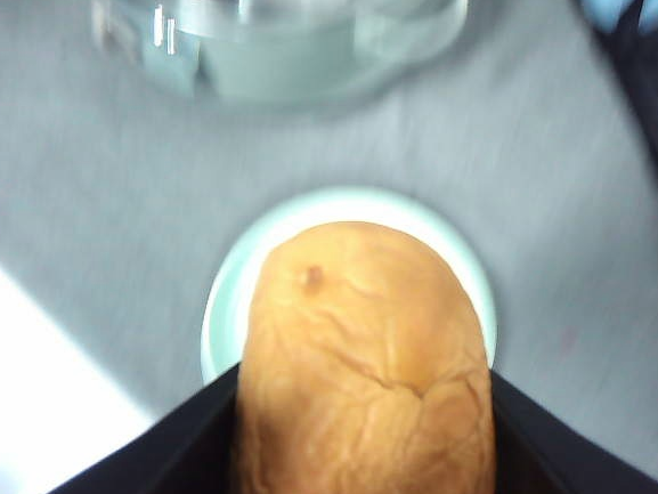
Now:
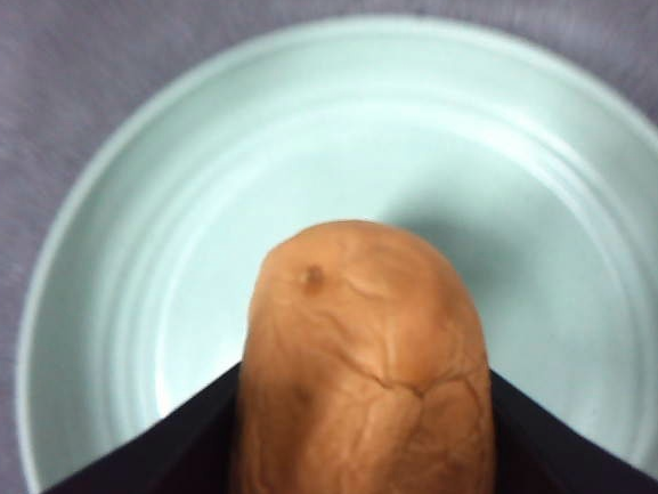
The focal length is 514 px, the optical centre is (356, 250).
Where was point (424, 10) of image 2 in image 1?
[415, 195]
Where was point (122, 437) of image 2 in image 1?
[235, 341]
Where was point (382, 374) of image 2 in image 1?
moved
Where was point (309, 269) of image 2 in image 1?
moved
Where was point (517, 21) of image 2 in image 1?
[450, 219]
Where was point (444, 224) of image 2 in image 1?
hidden
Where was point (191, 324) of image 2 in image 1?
hidden
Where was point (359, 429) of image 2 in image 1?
moved
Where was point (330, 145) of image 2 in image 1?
hidden
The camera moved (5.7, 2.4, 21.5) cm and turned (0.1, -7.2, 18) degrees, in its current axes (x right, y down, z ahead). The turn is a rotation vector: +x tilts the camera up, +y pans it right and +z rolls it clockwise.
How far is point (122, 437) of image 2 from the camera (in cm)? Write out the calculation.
In image 1: (235, 341)
Lens distortion: small
Without the rotation = (235, 341) rotated by (-0.1, 7.2, -18) degrees = (334, 363)
Parallax in x = 334 - 122 = 212 px
Pixels from centre = 334 - 356 = -22 px
Depth = (focal length × move right - pixels from centre × move ahead) / parallax = (514 × 5.7 - (-22) × 21.5) / 212 = (2929.8 - (-473)) / 212 = 3402.8 / 212 = 16.1 cm
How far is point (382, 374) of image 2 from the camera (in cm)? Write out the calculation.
In image 1: it moved, so can't triangulate
Depth by eye ≈ 7.9 cm
